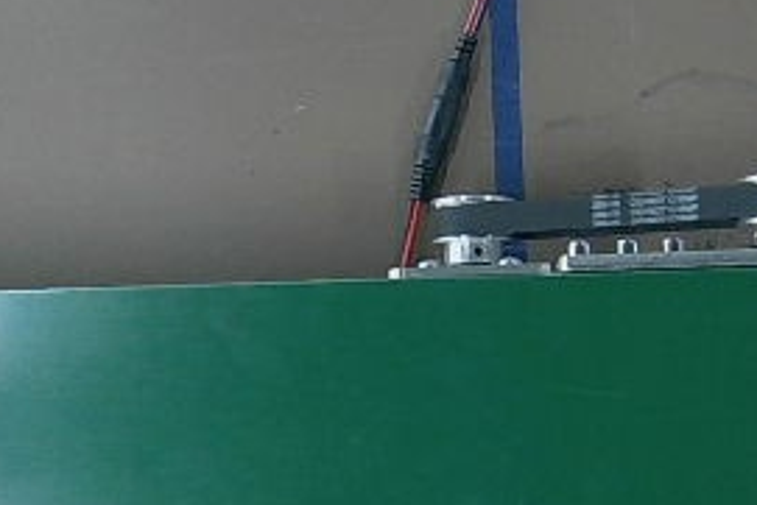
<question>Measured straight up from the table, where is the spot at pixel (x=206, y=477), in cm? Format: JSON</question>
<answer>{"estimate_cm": 6.8}</answer>
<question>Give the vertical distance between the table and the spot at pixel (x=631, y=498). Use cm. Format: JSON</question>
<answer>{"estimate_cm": 7.0}</answer>
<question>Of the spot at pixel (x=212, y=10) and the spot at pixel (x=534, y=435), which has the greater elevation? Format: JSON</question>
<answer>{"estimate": "spot at pixel (x=534, y=435)"}</answer>
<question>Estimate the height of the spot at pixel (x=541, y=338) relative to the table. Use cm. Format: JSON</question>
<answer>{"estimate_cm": 7.0}</answer>
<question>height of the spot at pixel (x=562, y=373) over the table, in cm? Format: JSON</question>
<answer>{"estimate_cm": 7.0}</answer>
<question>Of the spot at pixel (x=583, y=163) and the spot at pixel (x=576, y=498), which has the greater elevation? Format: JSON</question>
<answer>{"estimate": "spot at pixel (x=576, y=498)"}</answer>
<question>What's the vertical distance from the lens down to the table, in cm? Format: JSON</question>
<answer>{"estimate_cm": 46.2}</answer>
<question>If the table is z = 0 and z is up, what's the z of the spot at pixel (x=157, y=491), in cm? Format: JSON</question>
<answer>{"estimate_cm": 6.8}</answer>
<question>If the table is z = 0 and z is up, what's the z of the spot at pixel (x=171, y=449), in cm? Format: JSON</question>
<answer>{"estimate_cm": 6.7}</answer>
